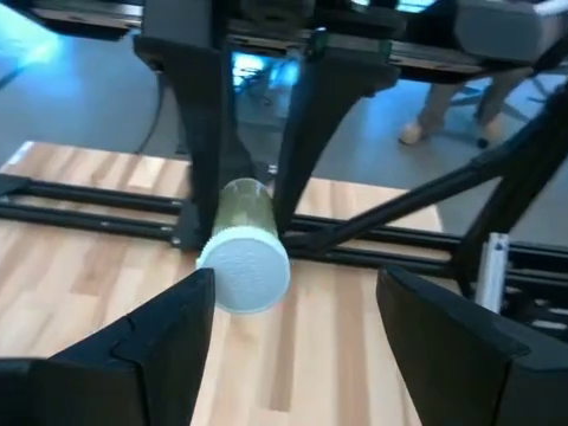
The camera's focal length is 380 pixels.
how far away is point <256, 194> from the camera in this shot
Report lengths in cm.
14.9 centimeters or so.
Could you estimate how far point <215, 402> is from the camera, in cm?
It's roughly 42.0 centimeters from the lens.
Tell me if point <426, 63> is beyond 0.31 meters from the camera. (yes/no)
No.
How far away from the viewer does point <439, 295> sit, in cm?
Estimated at 8.6 centimeters.
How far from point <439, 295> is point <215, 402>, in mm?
Looks like 402 millimeters.
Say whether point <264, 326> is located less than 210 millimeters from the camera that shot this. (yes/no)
No.
